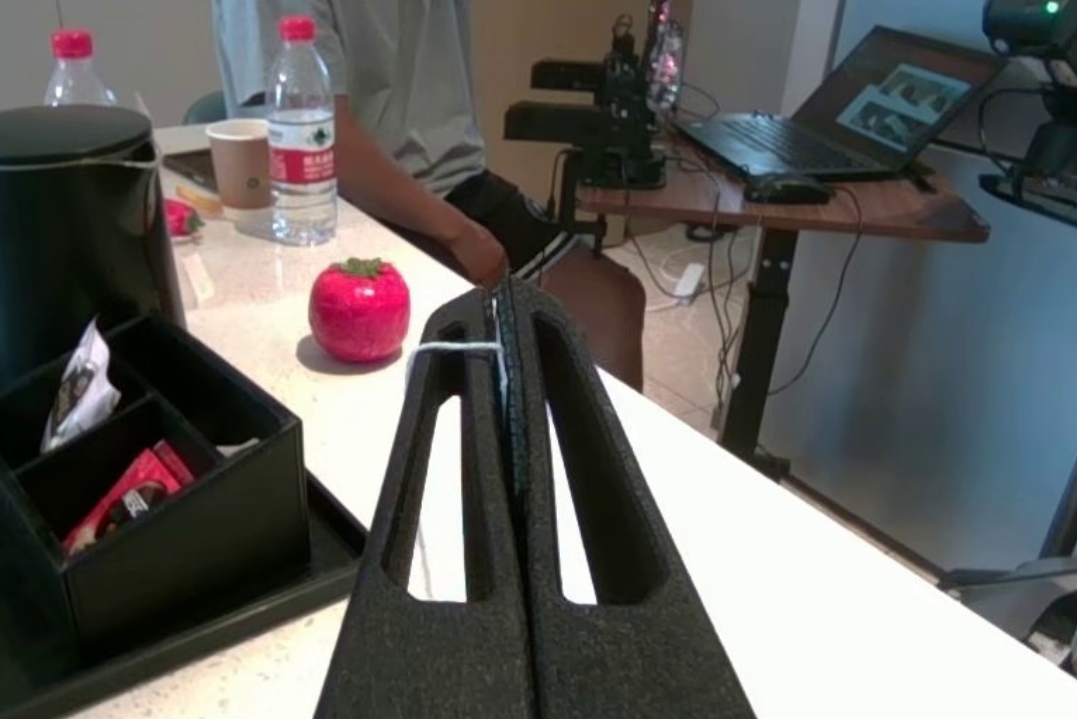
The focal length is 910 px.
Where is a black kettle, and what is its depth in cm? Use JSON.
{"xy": [34, 193], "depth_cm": 49.6}
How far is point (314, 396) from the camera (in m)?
0.64
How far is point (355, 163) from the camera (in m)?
1.19
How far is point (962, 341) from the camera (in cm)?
149.3
